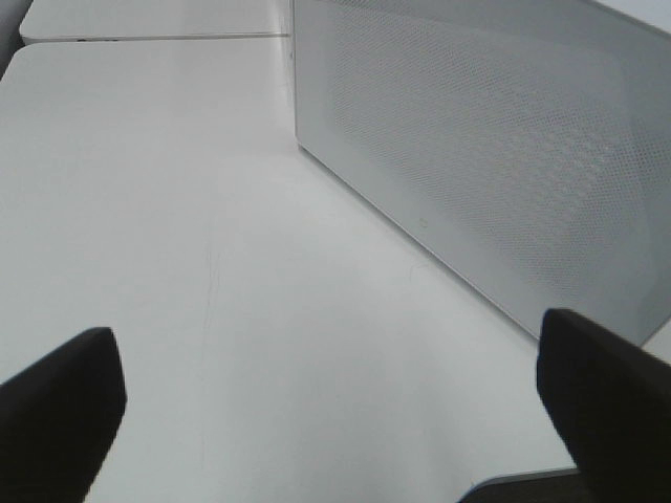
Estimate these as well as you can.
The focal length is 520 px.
- camera range to point <237, 390>: 37.8 centimeters
- point <271, 130> distance from lens: 57.4 centimeters
- closer one (point <277, 303>, point <629, 260>): Point <629, 260>
